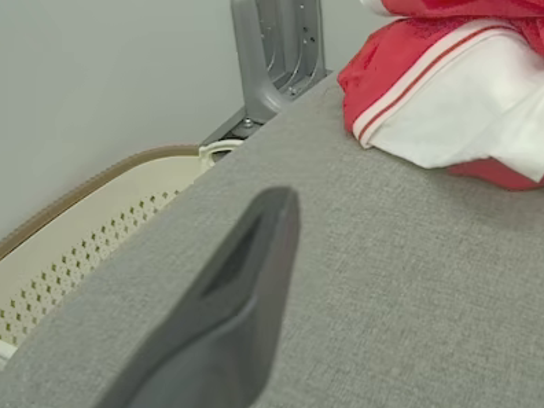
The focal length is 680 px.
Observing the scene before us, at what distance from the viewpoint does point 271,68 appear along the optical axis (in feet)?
3.46

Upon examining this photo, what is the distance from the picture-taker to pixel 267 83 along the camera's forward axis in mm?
972

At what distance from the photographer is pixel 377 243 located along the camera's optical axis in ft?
0.95

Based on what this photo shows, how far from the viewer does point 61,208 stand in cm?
71.4

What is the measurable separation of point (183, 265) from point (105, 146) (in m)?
0.49

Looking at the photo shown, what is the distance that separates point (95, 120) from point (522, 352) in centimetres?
59.4

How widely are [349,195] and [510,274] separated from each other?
0.09 metres

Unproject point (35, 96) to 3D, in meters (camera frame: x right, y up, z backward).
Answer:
(-0.213, 0.100, -0.668)

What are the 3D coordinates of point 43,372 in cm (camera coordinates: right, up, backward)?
(-8.7, -6.6, -28.9)

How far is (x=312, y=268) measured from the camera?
286 millimetres

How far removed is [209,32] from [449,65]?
59.9 centimetres

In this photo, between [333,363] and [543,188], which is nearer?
[333,363]

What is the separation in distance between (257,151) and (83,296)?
118 mm

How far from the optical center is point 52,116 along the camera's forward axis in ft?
2.28

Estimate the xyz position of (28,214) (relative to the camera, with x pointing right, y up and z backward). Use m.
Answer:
(-0.226, -0.009, -0.698)

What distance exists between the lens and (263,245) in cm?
9.4

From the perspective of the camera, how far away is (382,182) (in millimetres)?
323

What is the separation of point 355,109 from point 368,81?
0.056 ft

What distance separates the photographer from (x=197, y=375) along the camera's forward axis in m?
0.08
